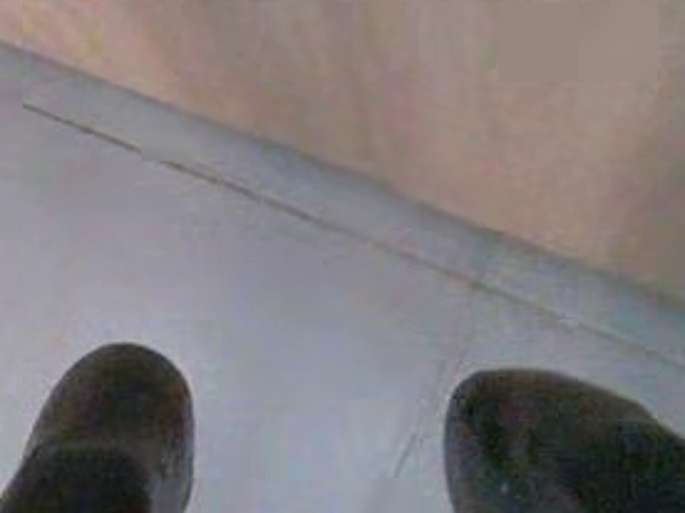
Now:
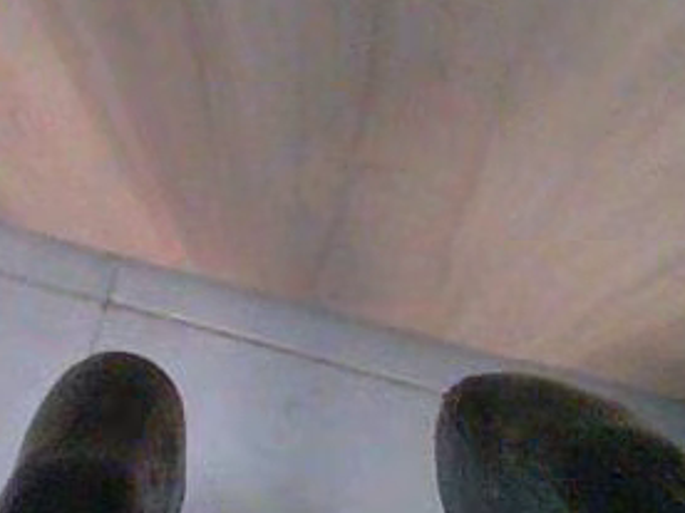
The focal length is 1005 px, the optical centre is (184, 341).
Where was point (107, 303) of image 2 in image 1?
[477, 286]
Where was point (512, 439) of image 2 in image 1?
on the gripper
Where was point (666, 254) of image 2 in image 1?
out of view
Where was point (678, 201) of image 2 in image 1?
out of view
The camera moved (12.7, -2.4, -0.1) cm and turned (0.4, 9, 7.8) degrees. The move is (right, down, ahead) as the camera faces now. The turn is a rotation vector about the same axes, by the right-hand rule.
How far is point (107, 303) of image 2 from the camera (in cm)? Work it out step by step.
In image 1: (477, 286)
Lens distortion: small
With the camera's turn undone = (477, 286) rotated by (-0.4, -9, -7.8) degrees = (303, 267)
Disparity in x = 303 - 107 = 196 px
Pixels from centre = 303 - 184 = 119 px
Depth = (focal length * move right - pixels from centre * move ahead) / disparity = (1005 * 12.7 - 119 * (-0.1)) / 196 = (12763.5 - (-11.9)) / 196 = 12775.4 / 196 = 65.2 cm
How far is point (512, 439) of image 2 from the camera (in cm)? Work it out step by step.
In image 1: it moves with the camera, so can't triangulate
Depth: about 8.4 cm
